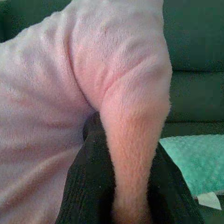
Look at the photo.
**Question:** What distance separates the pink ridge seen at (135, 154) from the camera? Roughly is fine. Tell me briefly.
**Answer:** Maybe 58 millimeters.

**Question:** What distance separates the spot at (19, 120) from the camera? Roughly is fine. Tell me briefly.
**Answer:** Maybe 94 millimeters.

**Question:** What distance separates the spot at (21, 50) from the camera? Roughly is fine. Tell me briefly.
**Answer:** Maybe 107 millimeters.

